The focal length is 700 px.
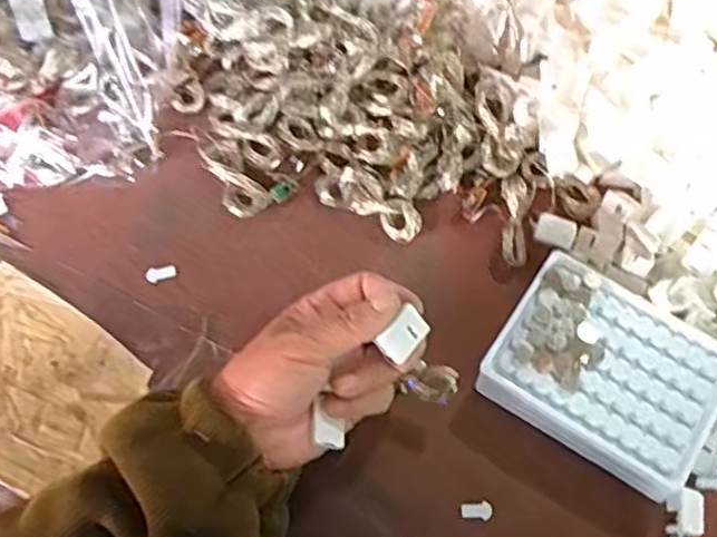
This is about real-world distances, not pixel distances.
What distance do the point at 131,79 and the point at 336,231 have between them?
0.161 m

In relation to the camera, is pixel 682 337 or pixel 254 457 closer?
pixel 254 457

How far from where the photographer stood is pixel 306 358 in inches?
13.81

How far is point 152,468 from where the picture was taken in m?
0.337

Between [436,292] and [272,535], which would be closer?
[272,535]

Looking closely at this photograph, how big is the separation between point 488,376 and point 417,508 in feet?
0.282

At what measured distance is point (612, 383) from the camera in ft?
1.270

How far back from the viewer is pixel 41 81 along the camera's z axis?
1.619ft

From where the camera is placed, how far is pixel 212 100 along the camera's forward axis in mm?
508

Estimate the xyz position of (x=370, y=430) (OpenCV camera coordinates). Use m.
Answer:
(0.008, 0.097, 0.412)

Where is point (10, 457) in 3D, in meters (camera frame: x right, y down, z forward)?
(-0.193, 0.107, 0.414)

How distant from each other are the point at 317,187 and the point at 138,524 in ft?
0.781

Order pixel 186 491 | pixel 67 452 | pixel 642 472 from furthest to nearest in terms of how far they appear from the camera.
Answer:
pixel 67 452 → pixel 642 472 → pixel 186 491

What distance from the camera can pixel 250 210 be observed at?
474 millimetres

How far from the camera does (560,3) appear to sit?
1.540 ft

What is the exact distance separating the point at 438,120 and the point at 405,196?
57 millimetres

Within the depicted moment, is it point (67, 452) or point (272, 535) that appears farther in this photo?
point (67, 452)

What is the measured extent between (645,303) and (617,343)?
0.034 meters

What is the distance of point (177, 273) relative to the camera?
1.517 ft

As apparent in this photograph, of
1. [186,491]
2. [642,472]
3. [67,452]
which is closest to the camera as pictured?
[186,491]

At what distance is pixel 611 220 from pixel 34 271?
1.237 ft

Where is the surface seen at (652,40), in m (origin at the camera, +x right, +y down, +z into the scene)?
(0.184, -0.142, 0.424)

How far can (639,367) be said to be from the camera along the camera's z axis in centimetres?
39.1
